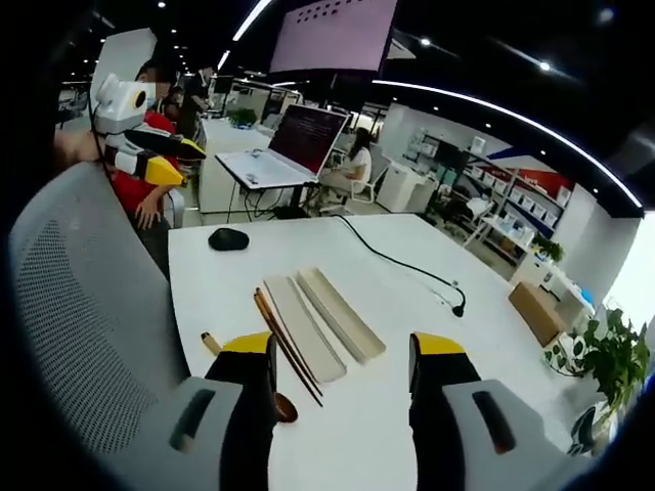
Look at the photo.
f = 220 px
- Who is nearer to the camera, the spot at pixel column 491, row 118 or the spot at pixel column 465, row 140?
= spot at pixel column 491, row 118
- Figure out whether the spot at pixel column 420, row 211 or the spot at pixel column 228, row 257 is nearer the camera.
= spot at pixel column 228, row 257
- Give the depth of the spot at pixel column 475, row 225 relative to the camera. Answer in feet. Digits only.
= 13.4
- How far does the camera sit from the spot at pixel column 284, row 130 (feet)? Digits only.
= 2.7
- Need depth of the spot at pixel column 298, row 351 from the camera. Answer in feet. Digits only.
= 1.0
